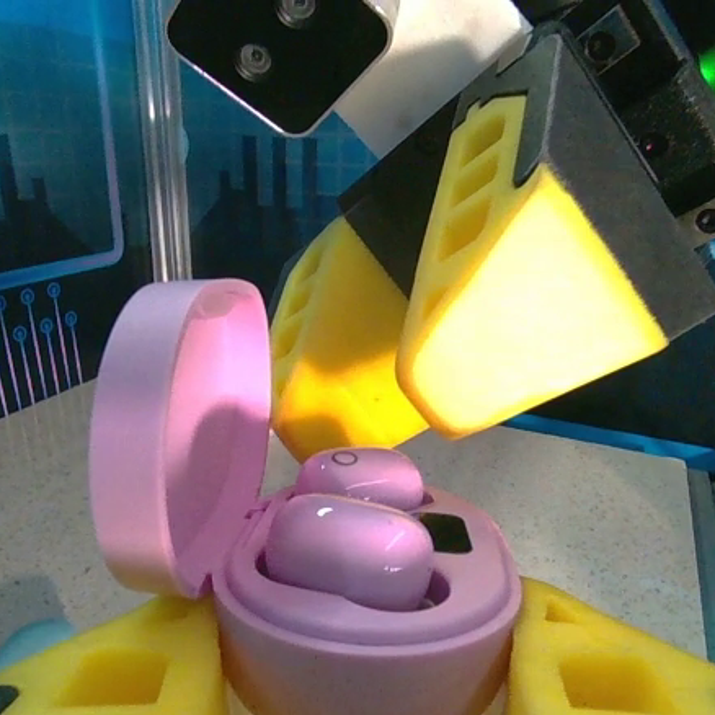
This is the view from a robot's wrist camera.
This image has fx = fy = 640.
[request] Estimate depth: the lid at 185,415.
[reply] 4 inches.
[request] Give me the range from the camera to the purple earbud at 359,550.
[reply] 3 inches.
